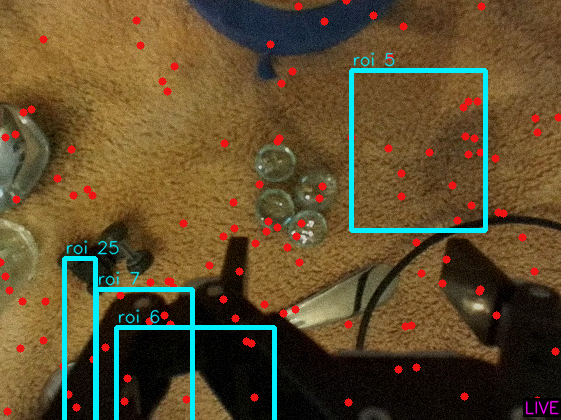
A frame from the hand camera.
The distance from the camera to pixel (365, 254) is 214 mm.
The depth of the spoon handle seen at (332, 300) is 216 mm.
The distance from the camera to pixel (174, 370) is 115 mm.
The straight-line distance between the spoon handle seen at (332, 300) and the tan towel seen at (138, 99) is 134 mm.
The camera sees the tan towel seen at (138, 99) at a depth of 193 mm.
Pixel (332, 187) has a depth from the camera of 206 mm.
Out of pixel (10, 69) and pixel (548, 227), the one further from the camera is pixel (548, 227).
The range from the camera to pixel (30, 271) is 197 mm.
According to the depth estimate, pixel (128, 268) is 193 mm from the camera.
